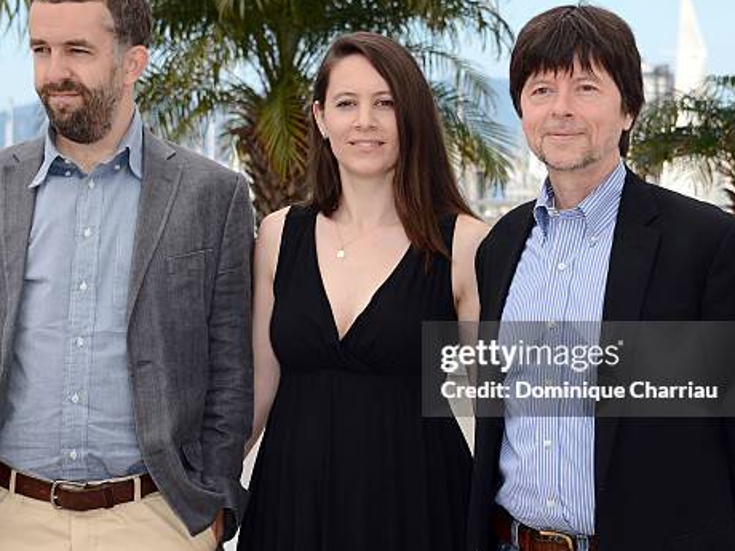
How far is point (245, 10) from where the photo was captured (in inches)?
415

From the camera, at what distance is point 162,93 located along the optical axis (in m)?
10.7

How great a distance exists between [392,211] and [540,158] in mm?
795

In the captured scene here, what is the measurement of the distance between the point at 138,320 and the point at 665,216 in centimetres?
122

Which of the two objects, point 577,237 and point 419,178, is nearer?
point 577,237

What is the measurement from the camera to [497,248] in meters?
2.93

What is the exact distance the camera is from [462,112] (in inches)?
442

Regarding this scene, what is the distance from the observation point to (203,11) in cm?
1090

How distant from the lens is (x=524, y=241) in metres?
2.85

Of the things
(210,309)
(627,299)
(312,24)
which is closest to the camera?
(627,299)

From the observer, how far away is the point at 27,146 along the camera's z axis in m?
3.08

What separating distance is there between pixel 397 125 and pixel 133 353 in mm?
964

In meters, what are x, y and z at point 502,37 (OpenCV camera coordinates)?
(1.21, -2.14, 11.06)

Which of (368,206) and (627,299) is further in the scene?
(368,206)

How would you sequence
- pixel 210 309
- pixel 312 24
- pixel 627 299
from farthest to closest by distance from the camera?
pixel 312 24 > pixel 210 309 > pixel 627 299

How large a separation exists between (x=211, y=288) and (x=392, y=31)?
27.0 ft

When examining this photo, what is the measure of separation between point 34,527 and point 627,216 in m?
1.54

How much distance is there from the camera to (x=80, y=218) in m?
2.93

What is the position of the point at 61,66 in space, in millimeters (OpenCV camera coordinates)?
(-710, -486, 2836)

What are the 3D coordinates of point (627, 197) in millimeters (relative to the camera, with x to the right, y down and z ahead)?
(560, -169, 2674)

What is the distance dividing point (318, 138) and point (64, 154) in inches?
31.4

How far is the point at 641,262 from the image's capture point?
2545 millimetres

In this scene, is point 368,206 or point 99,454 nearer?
point 99,454
